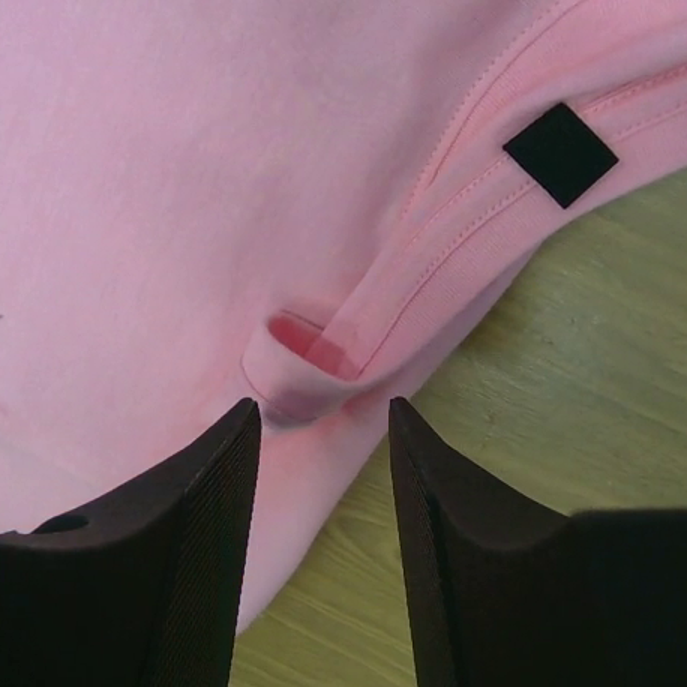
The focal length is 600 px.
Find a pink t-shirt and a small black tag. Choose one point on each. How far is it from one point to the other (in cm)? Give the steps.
Pink t-shirt: at (162, 195), depth ~ 17.0 cm
Small black tag: at (558, 150), depth ~ 13.7 cm
Gap across the image ~ 10.2 cm
Depth gap = 17.0 - 13.7 = 3.3 cm
Distance = sqrt(gap across the image**2 + depth gap**2) = sqrt(10.2**2 + 3.3**2) = 10.7 cm
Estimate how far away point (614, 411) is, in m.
0.168
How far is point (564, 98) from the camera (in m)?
0.133
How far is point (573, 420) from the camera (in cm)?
17.2
